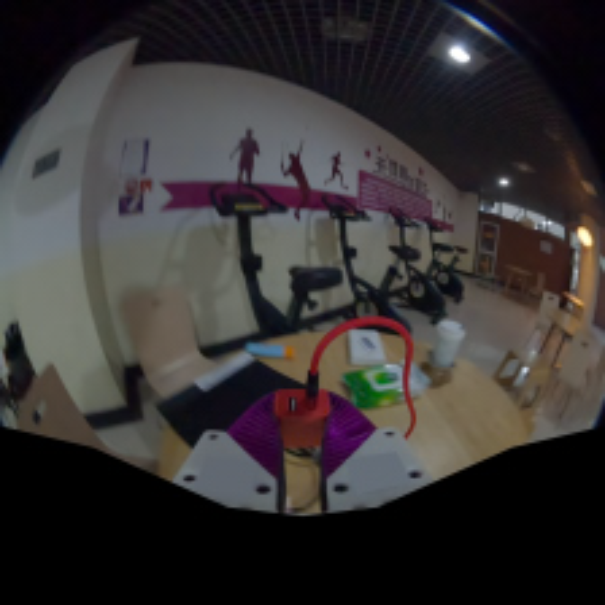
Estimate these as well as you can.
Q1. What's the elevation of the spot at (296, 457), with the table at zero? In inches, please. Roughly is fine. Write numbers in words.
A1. Zero inches.

